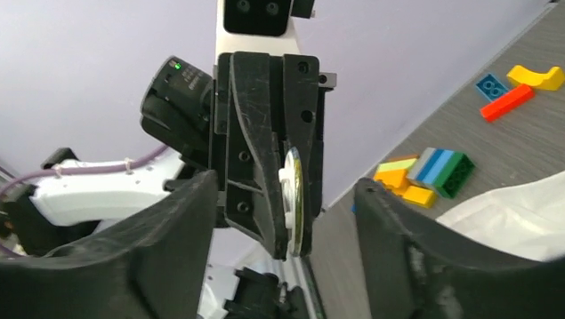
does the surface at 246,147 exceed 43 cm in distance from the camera Nope
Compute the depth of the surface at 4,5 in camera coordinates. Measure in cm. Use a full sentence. The surface at 4,5 appears at a camera distance of 63.2 cm.
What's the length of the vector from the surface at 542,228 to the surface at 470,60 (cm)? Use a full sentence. The Euclidean distance from the surface at 542,228 to the surface at 470,60 measures 46.4 cm.
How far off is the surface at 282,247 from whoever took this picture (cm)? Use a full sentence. From the lens, the surface at 282,247 is about 16.4 cm away.
